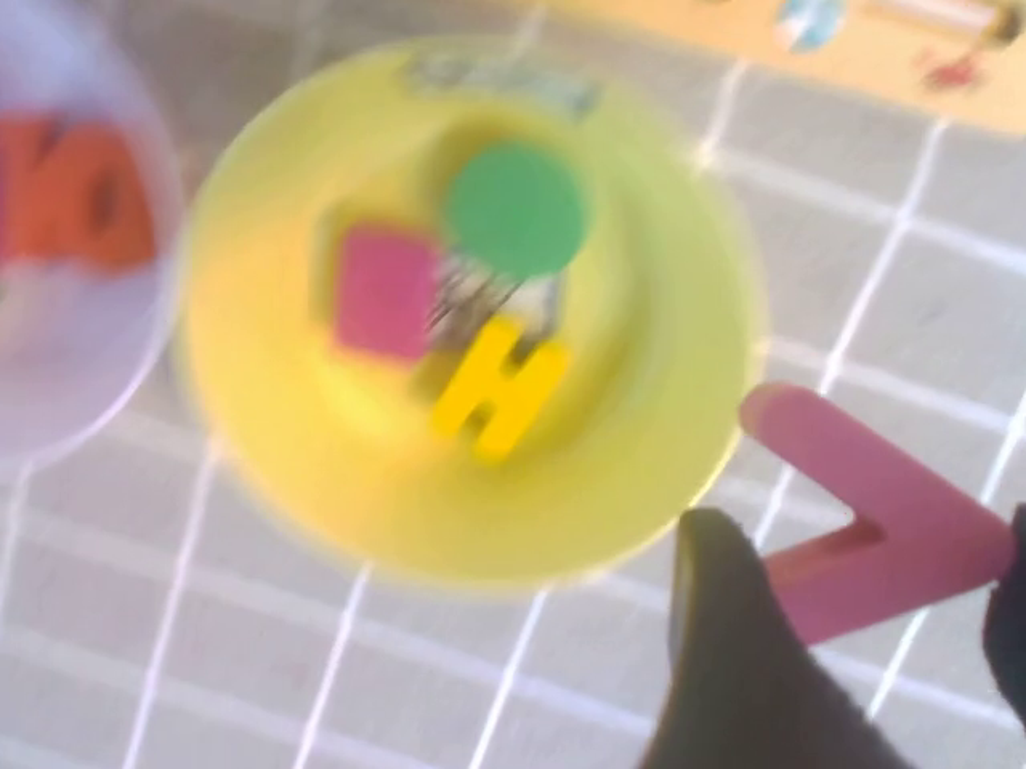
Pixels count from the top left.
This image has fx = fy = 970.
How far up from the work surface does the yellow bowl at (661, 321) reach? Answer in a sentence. In this pose, the height of the yellow bowl at (661, 321) is 4.4 centimetres.
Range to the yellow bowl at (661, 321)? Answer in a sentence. Relative to the camera, the yellow bowl at (661, 321) sits at a depth of 23.6 centimetres.
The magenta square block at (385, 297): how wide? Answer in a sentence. Side to side, the width of the magenta square block at (385, 297) is about 2.4 centimetres.
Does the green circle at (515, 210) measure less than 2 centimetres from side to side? No.
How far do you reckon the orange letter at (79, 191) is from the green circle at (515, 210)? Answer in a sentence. As the crow flies, the orange letter at (79, 191) to the green circle at (515, 210) is 10.5 centimetres.
